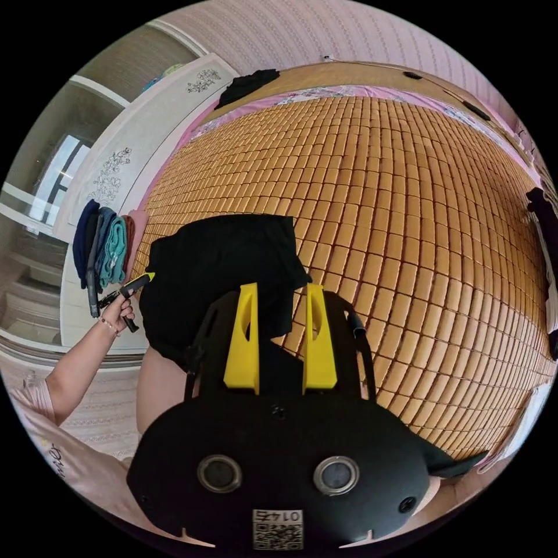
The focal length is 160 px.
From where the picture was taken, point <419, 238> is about 0.181 metres away.
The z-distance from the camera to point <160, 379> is 0.312 metres.
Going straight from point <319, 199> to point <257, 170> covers 0.198 metres.
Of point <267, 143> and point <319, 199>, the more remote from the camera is point <267, 143>.
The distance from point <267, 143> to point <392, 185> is 0.343 metres.
